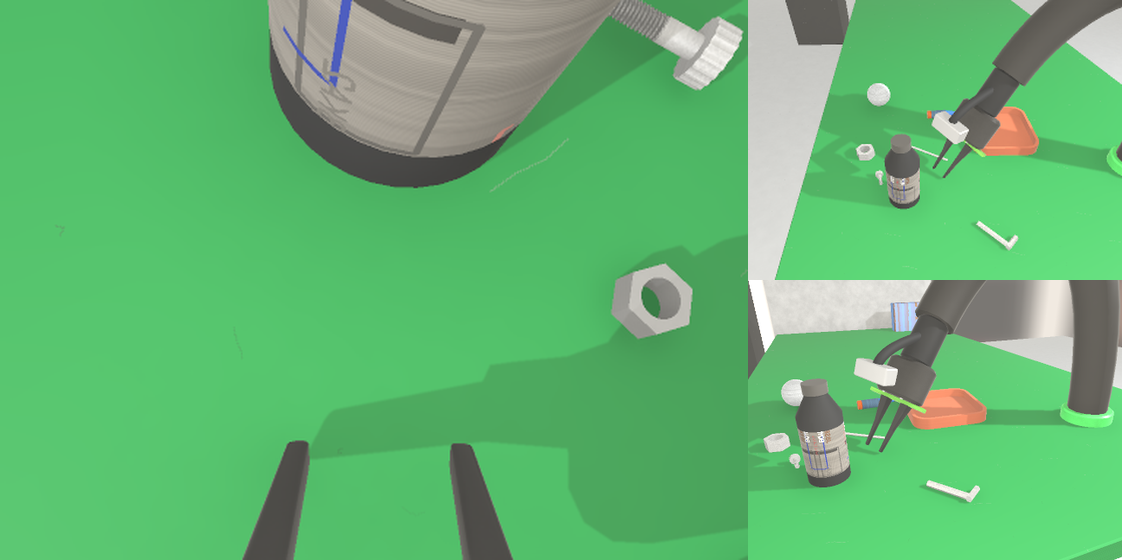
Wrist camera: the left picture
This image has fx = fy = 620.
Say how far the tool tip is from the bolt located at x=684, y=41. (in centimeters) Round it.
11

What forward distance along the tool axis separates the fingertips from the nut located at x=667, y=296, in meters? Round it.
0.03

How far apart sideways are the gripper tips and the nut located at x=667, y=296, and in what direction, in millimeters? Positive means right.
58

